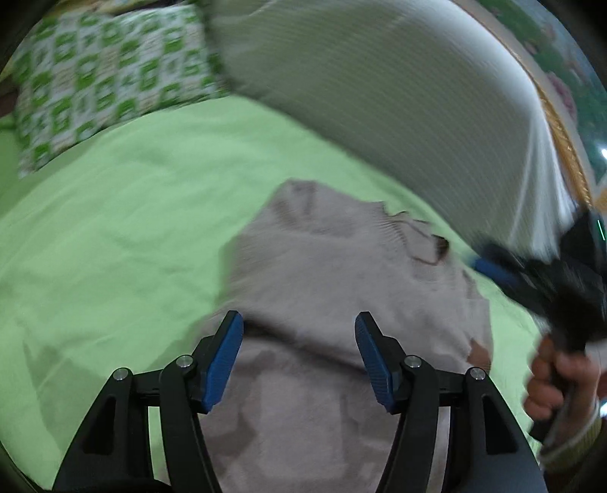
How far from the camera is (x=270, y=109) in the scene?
350mm

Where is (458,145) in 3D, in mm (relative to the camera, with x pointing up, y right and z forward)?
(162, 240, 271)

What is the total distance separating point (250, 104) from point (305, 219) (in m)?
0.24

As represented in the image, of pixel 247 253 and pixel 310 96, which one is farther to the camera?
pixel 310 96

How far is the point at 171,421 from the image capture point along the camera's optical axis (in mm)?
45

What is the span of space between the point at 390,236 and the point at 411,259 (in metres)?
0.04

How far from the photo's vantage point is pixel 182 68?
24.0cm

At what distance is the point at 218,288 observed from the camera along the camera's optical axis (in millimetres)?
189

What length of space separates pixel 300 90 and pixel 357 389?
45.6 cm

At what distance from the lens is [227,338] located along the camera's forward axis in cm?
9.2

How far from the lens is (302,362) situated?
175mm

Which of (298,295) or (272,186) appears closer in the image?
(298,295)

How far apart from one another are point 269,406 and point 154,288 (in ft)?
0.43

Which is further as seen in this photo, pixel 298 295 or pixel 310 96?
pixel 310 96

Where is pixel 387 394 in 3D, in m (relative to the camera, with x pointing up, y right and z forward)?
(-0.049, 0.030, 0.065)

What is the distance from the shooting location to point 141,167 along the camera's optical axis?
0.20 meters

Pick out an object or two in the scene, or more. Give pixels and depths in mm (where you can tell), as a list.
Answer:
- beige knit sweater (342, 273)
- green checked pillow (95, 76)
- green sheet (114, 247): 160 mm
- striped grey-white bolster (379, 95): 297 mm

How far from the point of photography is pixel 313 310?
19.2cm
